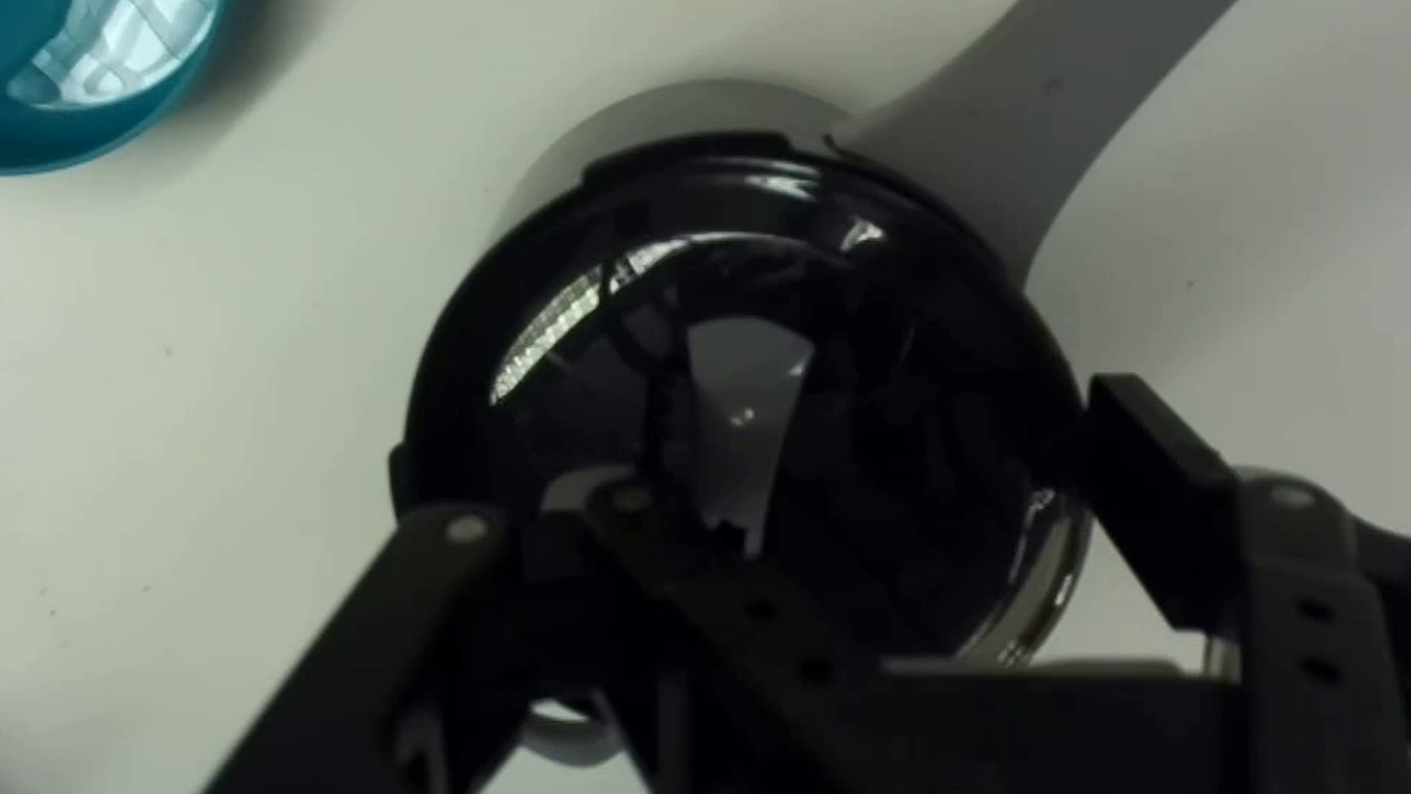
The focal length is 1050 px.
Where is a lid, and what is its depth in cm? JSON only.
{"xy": [740, 330], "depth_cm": 15.6}
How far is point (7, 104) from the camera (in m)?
0.231
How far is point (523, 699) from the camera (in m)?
0.118
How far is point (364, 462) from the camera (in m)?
0.276
